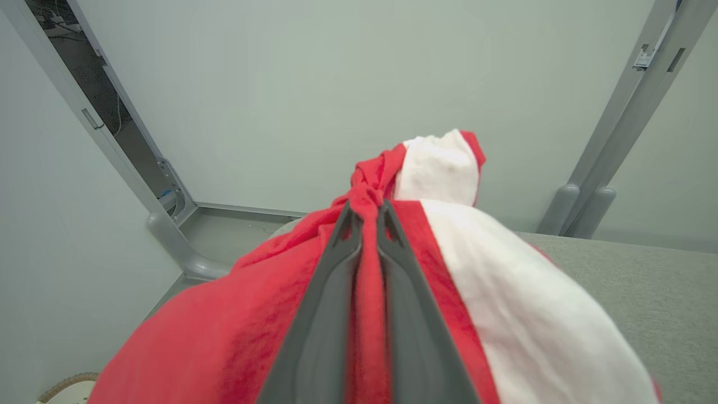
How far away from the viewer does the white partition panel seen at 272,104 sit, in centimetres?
55.3 centimetres

